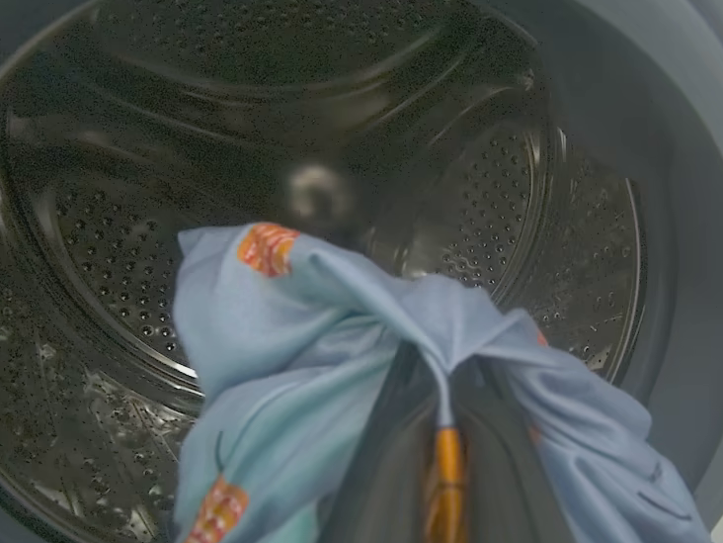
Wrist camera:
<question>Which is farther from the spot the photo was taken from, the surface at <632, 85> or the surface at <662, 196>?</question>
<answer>The surface at <662, 196>.</answer>
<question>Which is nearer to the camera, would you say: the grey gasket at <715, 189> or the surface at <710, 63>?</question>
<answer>The surface at <710, 63>.</answer>
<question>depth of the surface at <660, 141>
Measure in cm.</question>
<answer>About 14 cm.</answer>
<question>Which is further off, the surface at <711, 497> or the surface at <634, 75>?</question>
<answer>The surface at <711, 497>.</answer>
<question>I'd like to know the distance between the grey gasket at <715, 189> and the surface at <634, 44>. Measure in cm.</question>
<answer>About 6 cm.</answer>
